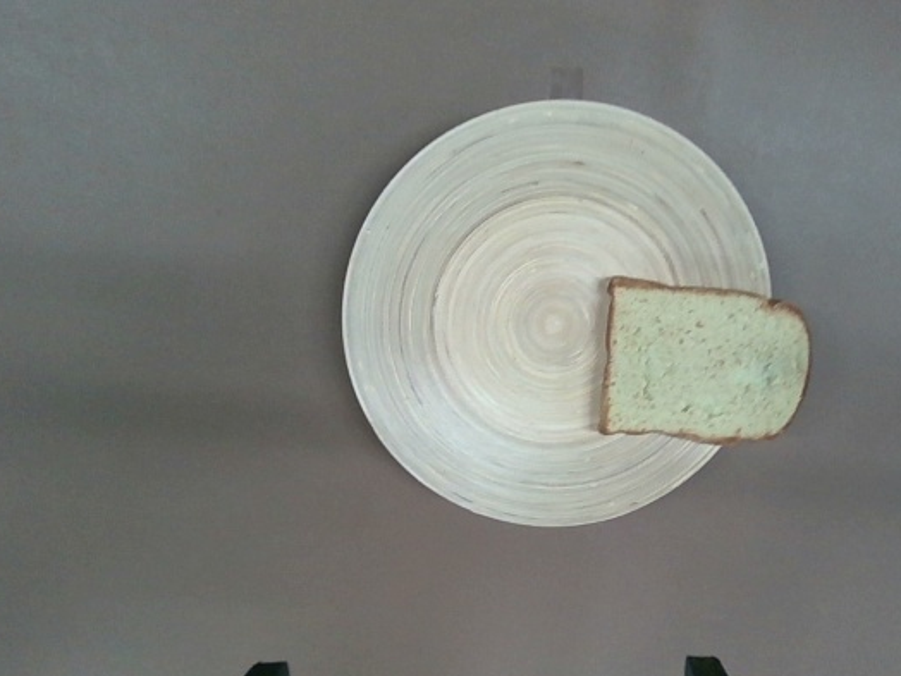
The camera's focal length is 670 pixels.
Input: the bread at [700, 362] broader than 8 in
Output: No
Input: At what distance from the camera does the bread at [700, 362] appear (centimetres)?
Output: Looks like 47.7 cm.
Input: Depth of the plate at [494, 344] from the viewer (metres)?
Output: 0.500 m from the camera.
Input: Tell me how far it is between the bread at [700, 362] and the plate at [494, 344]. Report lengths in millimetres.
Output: Close to 151 mm.
